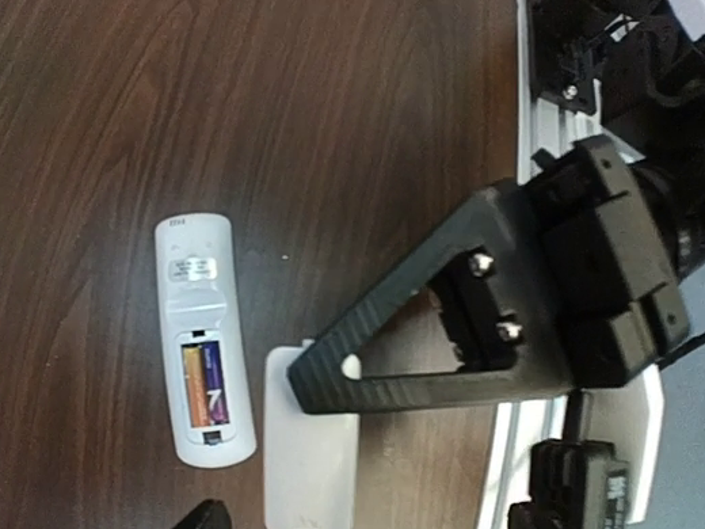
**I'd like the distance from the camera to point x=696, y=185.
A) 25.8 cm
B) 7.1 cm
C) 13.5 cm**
C)

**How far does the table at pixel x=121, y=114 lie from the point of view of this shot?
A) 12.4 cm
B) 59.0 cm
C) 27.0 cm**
C)

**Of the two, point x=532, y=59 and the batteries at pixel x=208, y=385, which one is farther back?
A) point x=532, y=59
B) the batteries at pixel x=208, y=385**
A)

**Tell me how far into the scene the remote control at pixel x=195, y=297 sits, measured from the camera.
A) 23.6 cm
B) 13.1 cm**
A)

